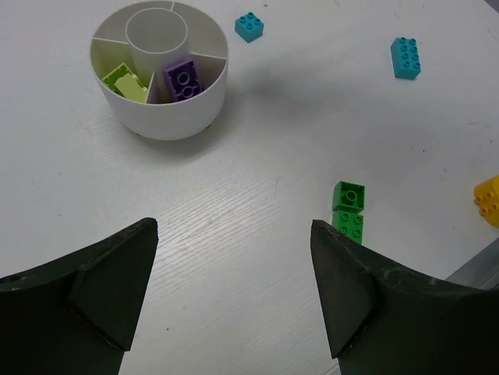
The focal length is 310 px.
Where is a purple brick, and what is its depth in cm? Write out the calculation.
Pixel: (181, 77)
Endpoints: (167, 86), (198, 75)
Span in pixels = sqrt((198 - 167)^2 + (86 - 75)^2) = 33 px
Actual span ≈ 3.6 cm
Distance = focal length * actual span / span in pixels = 310 * 3.6 / 33 = 33.8 cm
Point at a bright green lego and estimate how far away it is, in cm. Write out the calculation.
Pixel: (348, 223)
Endpoints: (332, 223), (363, 229)
Span in pixels = sqrt((363 - 332)^2 + (229 - 223)^2) = 32 px
Actual span ≈ 3.6 cm
Distance = focal length * actual span / span in pixels = 310 * 3.6 / 32 = 34.9 cm
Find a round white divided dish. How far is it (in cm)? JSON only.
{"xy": [150, 35], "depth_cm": 32.7}
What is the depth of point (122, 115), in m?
0.333
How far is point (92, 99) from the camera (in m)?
0.406
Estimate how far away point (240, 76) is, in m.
0.444
